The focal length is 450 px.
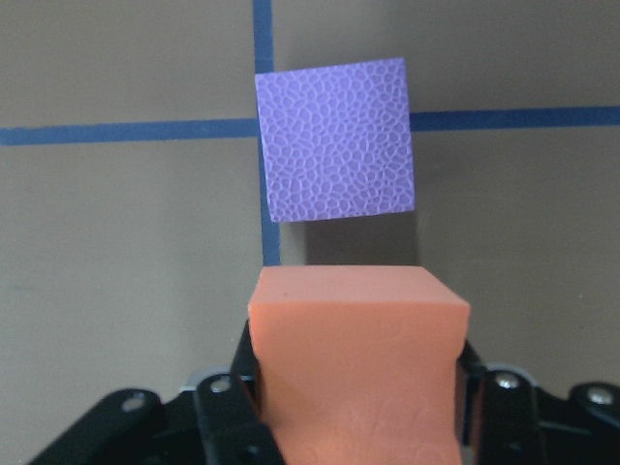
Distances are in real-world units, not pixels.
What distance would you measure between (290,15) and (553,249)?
0.605 ft

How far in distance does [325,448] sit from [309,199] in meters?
0.090

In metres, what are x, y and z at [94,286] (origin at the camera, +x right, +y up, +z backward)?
(-0.126, -0.031, -0.255)

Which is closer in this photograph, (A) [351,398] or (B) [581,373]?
(A) [351,398]

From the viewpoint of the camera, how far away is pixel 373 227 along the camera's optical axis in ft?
0.798

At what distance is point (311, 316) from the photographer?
0.123m

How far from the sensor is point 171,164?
243mm

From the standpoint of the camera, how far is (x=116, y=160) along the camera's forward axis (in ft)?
0.802

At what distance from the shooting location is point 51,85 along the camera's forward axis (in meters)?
0.241

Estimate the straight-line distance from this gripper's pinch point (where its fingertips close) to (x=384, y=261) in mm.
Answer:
93

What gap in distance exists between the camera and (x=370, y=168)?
0.177m

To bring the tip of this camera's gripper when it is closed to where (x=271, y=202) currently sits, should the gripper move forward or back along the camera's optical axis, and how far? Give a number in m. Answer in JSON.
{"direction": "forward", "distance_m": 0.021}

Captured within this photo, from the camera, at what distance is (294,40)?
0.761ft

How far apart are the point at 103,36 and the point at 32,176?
8.5 cm

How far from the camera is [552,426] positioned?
9.9 cm

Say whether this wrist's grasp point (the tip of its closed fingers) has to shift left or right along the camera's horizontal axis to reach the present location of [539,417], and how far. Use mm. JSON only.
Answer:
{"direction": "right", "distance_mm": 35}

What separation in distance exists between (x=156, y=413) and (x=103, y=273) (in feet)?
0.565

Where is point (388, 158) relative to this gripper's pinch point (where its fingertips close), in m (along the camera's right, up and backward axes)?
(0.016, 0.067, -0.017)

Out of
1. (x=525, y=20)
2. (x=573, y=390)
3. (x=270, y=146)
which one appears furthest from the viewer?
(x=525, y=20)

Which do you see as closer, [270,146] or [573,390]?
[573,390]

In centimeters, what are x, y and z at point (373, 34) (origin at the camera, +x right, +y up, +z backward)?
(2.8, 10.0, -23.0)

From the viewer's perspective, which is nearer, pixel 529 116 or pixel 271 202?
pixel 271 202

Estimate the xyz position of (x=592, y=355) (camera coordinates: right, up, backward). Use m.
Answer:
(0.151, -0.068, -0.248)

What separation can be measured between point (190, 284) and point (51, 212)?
0.282 ft

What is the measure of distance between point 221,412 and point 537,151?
208 millimetres

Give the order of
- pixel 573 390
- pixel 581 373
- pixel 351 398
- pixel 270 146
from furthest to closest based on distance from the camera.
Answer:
pixel 581 373 → pixel 270 146 → pixel 351 398 → pixel 573 390

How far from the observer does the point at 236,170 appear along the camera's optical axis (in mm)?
242
